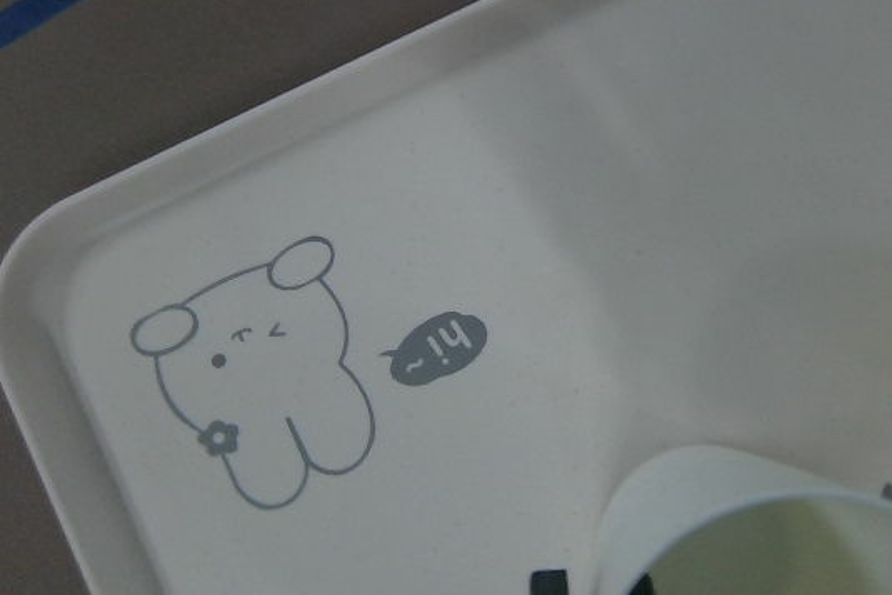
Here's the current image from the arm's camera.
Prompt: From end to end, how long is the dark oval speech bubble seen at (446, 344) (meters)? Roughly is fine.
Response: 0.03 m

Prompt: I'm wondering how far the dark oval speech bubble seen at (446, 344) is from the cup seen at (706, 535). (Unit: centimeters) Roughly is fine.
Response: 9 cm

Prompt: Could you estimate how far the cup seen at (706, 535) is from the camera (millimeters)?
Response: 209 mm

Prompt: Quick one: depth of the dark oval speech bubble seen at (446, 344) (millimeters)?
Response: 214 mm

